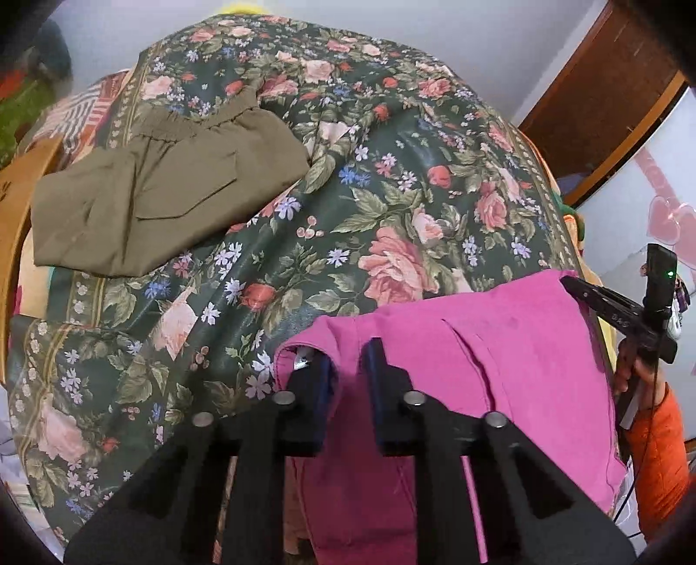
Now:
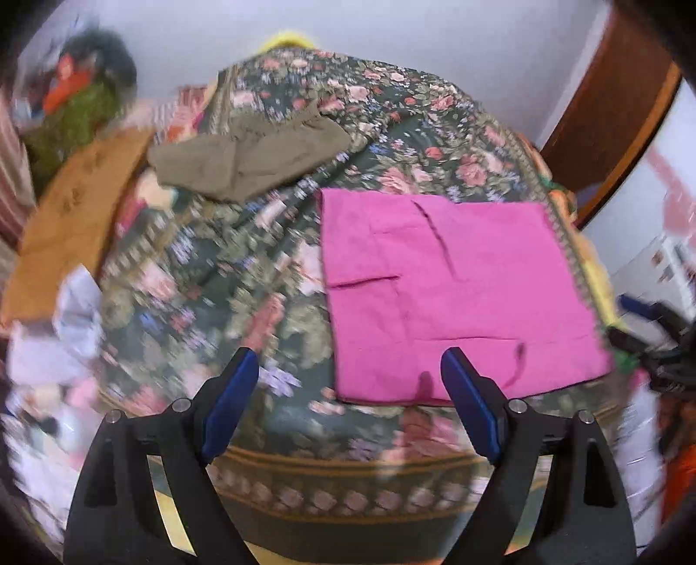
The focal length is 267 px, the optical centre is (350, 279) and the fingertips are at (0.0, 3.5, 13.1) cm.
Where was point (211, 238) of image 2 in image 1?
[103, 357]
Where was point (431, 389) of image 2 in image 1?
out of view
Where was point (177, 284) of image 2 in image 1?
[84, 435]
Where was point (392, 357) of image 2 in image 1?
out of view
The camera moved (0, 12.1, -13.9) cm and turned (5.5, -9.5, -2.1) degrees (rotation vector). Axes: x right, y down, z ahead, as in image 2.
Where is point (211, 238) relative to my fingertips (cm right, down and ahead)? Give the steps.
Match in image 1: (103, 357)
Lens distortion: too large to triangulate
Depth ≈ 29.9 cm
Right of the camera ≈ -17.4 cm
Down from the camera ≈ -5.1 cm
From the fingertips = (right, down, depth) - fingertips = (-17.4, -5.1, 29.9) - (0.0, 3.5, 13.1) = (-17.4, -8.6, 16.8) cm
Would the fingertips close on that exact spot? no
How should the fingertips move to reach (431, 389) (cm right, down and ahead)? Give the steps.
Match in image 1: out of view, so can't triangulate
Depth ≈ 14.5 cm
Right of the camera ≈ 4.9 cm
Down from the camera ≈ 6.6 cm
From the fingertips = (right, down, depth) - fingertips = (4.9, 6.6, 14.5) - (0.0, 3.5, 13.1) = (4.9, 3.1, 1.4) cm
Would the fingertips close on that exact spot? no
